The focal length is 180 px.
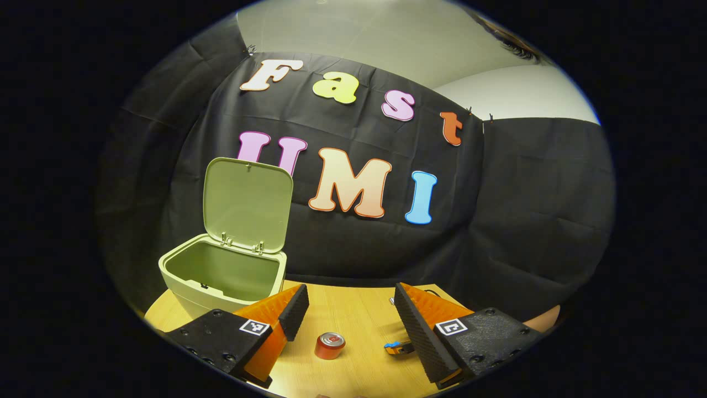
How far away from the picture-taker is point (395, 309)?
50.8 centimetres

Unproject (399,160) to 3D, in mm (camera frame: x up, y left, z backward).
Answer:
(207, -210, -764)

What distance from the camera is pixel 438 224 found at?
0.808 metres

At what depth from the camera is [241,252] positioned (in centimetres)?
29.8

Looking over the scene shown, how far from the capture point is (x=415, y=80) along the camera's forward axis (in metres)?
1.659

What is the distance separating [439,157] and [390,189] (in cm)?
35.0

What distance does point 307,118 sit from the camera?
0.656 metres

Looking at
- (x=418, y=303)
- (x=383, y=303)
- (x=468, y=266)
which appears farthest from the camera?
(x=468, y=266)

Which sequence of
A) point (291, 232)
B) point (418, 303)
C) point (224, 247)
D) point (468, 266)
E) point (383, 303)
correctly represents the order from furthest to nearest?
point (468, 266)
point (291, 232)
point (383, 303)
point (224, 247)
point (418, 303)

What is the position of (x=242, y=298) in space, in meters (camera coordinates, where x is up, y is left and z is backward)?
(-0.286, 0.283, -0.310)

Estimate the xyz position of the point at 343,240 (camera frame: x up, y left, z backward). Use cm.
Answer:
(-19.8, 4.1, -73.4)

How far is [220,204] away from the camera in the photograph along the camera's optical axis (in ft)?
0.892

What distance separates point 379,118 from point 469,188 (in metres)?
0.650

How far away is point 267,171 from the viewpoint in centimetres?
28.1

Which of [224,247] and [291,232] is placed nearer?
[224,247]

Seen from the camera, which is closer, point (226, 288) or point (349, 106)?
point (226, 288)

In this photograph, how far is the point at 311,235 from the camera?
0.700 metres

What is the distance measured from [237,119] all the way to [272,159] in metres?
0.297

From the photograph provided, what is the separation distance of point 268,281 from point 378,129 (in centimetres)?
78.6

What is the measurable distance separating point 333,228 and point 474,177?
841 millimetres

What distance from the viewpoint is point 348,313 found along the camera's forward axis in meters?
0.472

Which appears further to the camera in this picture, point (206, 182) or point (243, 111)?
point (243, 111)

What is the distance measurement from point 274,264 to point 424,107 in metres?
1.048
